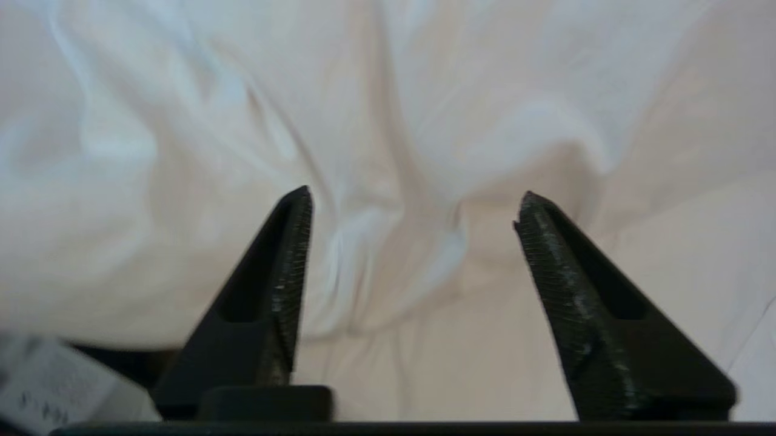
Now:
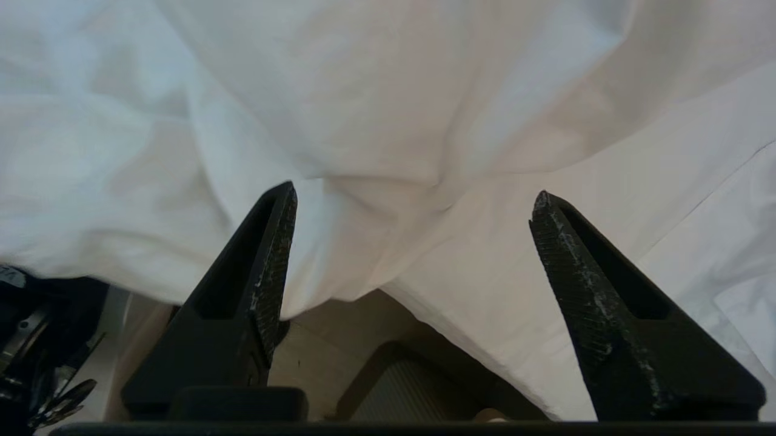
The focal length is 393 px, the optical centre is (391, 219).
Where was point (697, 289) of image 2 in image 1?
out of view
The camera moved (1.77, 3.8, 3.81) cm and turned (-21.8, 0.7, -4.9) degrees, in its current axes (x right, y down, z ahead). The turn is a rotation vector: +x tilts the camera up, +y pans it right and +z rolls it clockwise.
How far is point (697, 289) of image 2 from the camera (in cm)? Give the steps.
In image 1: out of view, so can't triangulate
Depth by eye ≈ 35.4 cm
